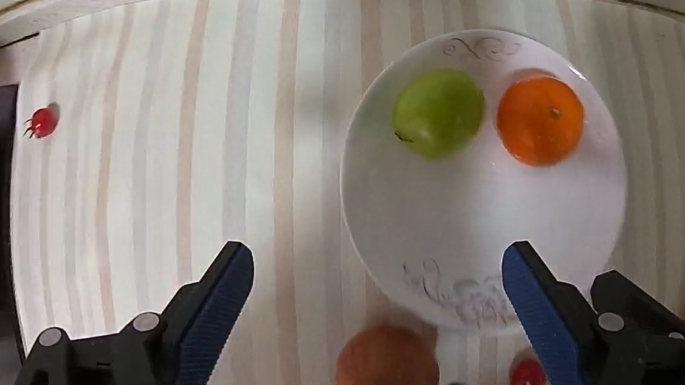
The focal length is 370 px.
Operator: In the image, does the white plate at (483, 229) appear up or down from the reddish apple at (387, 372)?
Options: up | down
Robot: up
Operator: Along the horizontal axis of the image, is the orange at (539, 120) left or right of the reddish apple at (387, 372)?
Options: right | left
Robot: right
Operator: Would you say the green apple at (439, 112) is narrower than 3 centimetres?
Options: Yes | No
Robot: No
